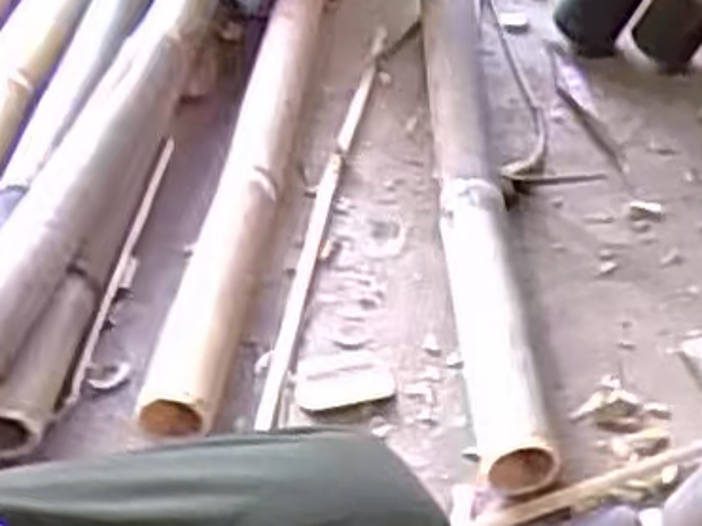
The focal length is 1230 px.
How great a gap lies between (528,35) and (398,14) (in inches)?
5.38

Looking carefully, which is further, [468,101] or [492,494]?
[468,101]

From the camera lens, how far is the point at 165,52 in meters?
1.021

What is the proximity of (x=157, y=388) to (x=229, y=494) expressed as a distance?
0.406 m

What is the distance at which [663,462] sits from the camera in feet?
2.675

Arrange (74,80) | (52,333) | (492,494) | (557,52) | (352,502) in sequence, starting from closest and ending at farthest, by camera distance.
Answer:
(352,502) < (492,494) < (52,333) < (74,80) < (557,52)

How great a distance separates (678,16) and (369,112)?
12.72 inches

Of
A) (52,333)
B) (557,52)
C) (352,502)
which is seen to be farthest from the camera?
(557,52)

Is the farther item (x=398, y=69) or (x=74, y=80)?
(x=398, y=69)

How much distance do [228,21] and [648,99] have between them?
411mm

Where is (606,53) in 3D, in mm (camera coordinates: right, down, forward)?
(255, -209, 1207)

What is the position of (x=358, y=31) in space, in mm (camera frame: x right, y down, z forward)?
(8, -233, 1234)

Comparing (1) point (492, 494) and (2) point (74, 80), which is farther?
(2) point (74, 80)

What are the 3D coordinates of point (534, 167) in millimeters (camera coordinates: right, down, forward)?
(156, -81, 1038)

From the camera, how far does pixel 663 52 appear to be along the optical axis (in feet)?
3.920

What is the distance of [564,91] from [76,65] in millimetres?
439

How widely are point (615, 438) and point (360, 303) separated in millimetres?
221

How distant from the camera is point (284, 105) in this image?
1.106 meters

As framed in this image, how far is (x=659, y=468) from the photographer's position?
0.811 m

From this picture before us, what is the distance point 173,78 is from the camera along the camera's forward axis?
3.352 feet

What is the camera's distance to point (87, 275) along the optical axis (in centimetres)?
89.6

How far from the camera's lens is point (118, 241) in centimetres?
90.5

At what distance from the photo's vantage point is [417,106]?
44.31 inches
